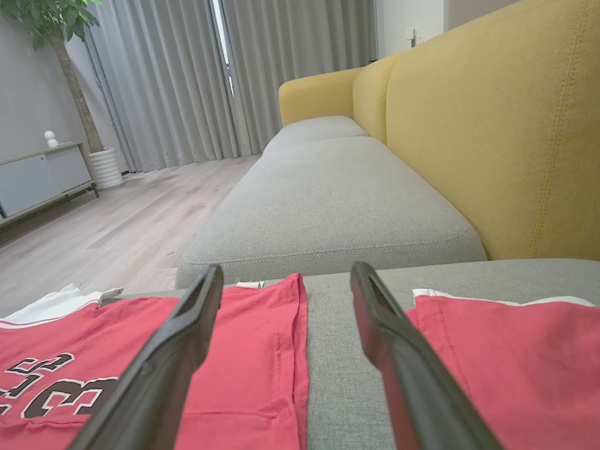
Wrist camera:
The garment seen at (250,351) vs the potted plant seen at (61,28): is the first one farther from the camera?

Nope.

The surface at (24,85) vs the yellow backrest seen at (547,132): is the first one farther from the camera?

Yep.

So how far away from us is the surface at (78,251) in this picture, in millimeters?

1616 mm.

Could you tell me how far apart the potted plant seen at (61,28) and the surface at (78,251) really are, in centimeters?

228.6 cm.

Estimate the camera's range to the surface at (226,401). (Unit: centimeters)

21.6 cm.

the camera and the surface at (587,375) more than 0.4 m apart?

Nope.

